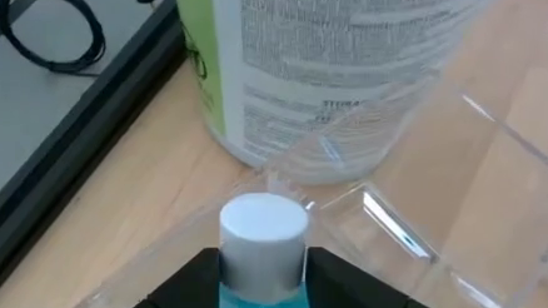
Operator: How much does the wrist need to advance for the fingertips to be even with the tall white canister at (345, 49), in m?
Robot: 0.016 m
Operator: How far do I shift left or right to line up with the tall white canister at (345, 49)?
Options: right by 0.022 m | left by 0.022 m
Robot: right by 0.022 m
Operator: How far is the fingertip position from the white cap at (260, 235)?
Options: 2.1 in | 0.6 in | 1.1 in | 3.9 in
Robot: 0.6 in
